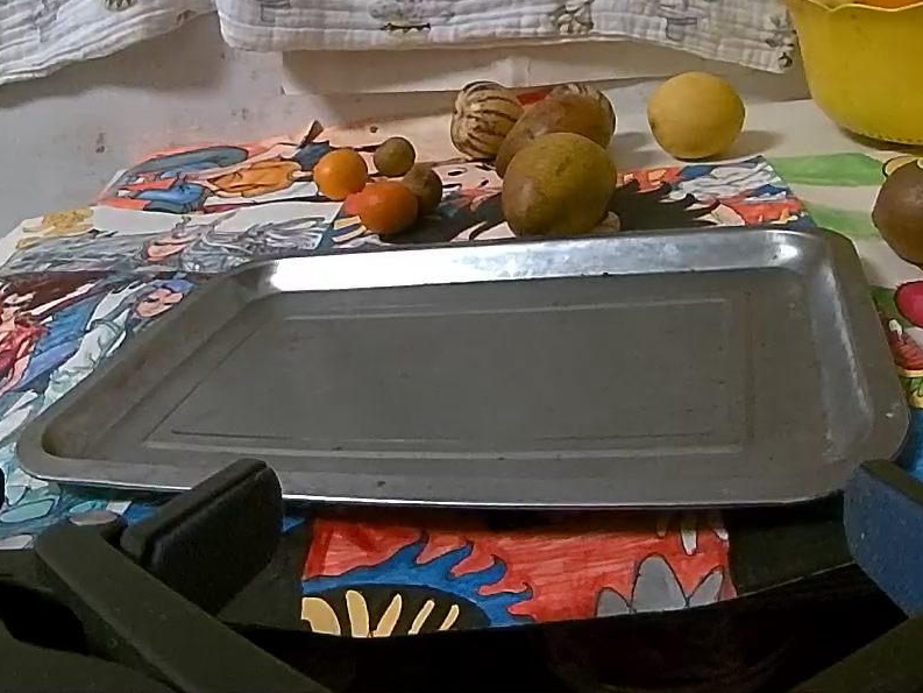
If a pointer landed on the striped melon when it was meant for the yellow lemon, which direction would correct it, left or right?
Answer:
Right.
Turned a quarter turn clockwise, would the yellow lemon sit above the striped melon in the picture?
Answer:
No.
